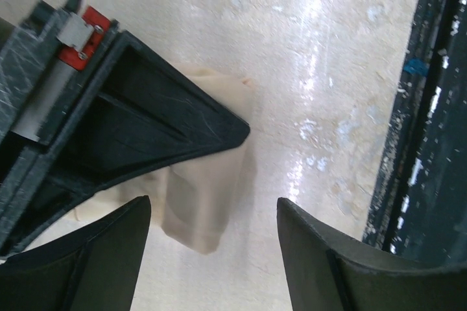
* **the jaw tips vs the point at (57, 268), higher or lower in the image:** Higher.
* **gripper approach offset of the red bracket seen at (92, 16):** 0.013 metres.
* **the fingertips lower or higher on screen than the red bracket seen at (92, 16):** Lower.
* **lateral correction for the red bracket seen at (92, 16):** Left.
